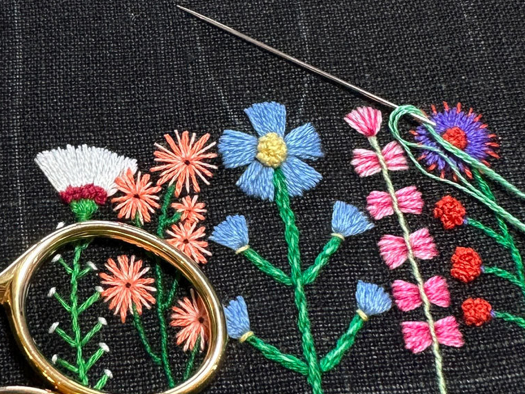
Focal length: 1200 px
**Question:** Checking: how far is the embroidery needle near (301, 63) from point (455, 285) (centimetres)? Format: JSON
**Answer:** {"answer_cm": 4}

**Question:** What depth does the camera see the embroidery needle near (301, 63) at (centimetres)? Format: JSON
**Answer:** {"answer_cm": 18}

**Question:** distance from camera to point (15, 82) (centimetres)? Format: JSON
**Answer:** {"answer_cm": 18}

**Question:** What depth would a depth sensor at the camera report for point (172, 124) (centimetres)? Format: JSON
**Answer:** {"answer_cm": 18}

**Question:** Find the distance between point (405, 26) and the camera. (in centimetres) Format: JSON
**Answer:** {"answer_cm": 19}

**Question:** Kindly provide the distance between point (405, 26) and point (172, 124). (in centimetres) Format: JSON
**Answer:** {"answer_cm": 4}

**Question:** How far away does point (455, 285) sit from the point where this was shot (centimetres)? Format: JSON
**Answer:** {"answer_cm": 17}

